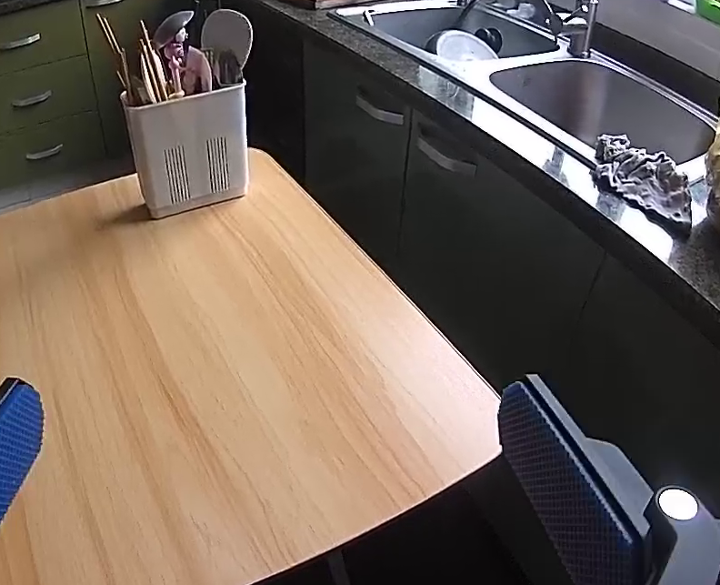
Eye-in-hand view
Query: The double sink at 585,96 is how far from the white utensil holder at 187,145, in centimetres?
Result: 80.0
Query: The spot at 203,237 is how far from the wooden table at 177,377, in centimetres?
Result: 21.5
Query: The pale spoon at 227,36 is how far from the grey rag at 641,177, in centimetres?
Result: 53.3
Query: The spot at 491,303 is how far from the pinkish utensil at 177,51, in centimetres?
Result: 57.7
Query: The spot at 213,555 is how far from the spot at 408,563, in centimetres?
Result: 79.3
